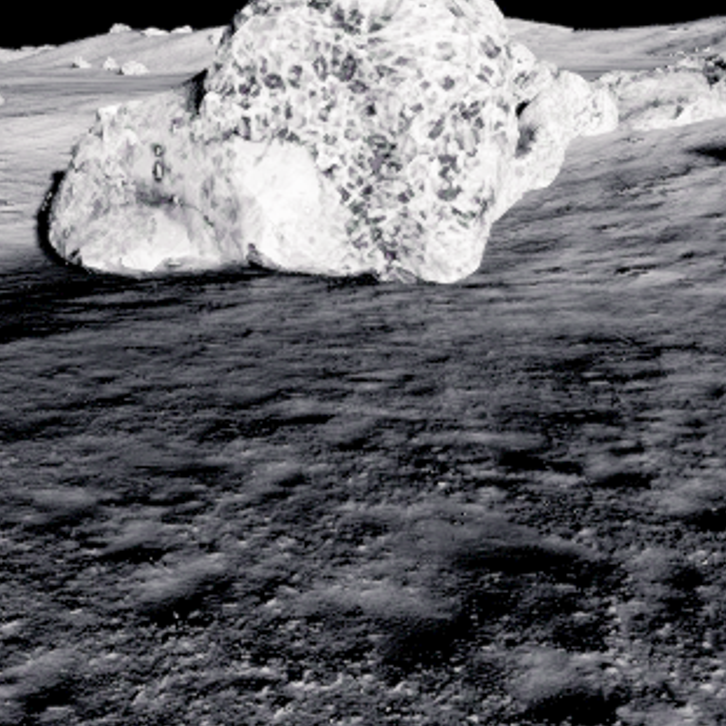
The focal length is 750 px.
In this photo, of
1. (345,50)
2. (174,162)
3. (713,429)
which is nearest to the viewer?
(713,429)

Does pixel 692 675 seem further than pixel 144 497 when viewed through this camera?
No

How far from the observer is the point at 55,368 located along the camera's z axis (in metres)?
13.3

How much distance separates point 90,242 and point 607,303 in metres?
13.4

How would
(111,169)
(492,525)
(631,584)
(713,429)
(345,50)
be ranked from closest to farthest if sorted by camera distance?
1. (631,584)
2. (492,525)
3. (713,429)
4. (345,50)
5. (111,169)

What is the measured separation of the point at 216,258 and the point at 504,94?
314 inches

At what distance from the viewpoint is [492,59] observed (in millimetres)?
17649

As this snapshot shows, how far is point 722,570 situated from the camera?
8094mm

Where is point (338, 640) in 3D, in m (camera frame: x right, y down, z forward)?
(-0.27, 2.32, 6.60)

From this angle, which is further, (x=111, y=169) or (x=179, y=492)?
(x=111, y=169)

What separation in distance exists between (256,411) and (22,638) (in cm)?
565

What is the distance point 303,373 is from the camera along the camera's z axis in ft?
43.1

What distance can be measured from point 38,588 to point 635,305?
555 inches

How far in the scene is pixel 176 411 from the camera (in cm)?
1138

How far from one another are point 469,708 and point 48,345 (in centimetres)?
1175

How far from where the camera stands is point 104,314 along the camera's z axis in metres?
17.4

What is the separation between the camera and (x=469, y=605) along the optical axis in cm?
722

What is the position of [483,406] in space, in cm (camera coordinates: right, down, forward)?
(170, 60, 1190)

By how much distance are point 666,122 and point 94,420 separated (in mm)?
32863

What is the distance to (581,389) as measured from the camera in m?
12.7

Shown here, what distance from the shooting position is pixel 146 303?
1867 cm

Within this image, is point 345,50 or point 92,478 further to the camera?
point 345,50

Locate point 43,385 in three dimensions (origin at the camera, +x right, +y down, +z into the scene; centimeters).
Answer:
(-560, 39, 1237)
